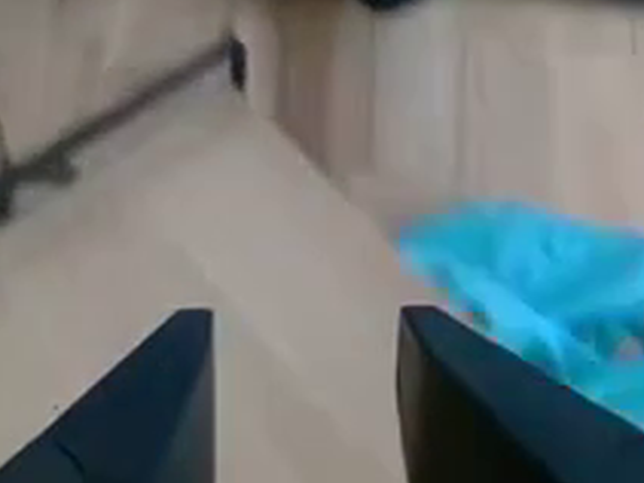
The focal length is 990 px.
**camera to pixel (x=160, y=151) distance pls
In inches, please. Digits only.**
18.2

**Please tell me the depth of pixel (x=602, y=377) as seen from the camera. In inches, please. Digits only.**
21.3

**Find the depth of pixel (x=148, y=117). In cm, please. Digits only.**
47.0

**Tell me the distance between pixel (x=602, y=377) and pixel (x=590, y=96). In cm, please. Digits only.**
22.7

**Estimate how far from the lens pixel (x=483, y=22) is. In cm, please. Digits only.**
70.9

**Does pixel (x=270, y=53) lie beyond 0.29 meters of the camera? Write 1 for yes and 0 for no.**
1

